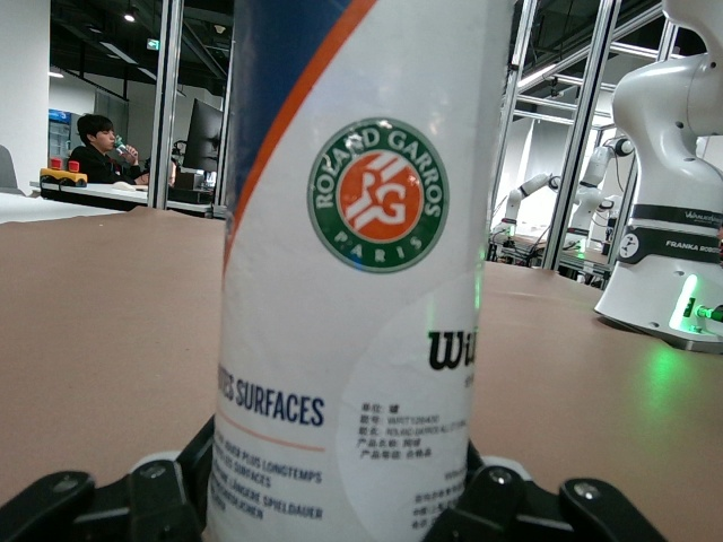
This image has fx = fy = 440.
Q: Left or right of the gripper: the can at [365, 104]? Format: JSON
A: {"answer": "right"}
